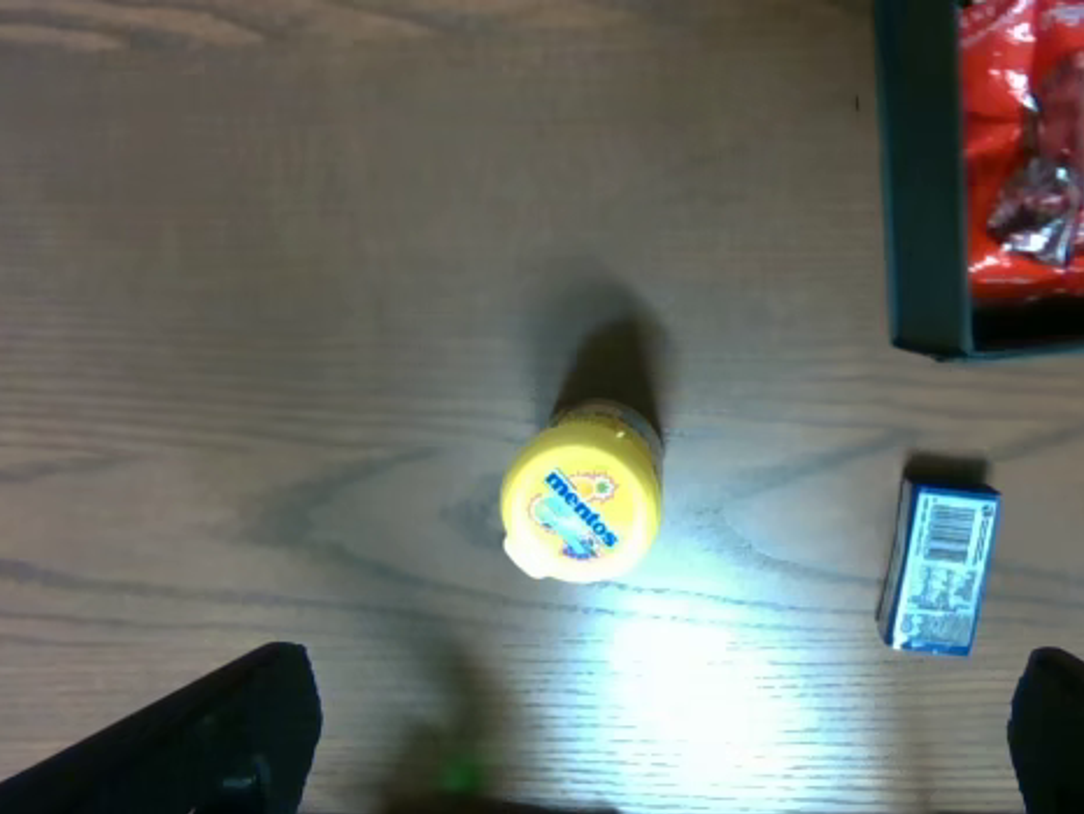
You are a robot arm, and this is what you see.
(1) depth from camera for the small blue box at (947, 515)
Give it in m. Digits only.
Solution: 0.328
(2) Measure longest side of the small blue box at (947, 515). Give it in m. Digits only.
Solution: 0.076
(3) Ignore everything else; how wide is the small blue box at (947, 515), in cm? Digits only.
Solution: 4.1
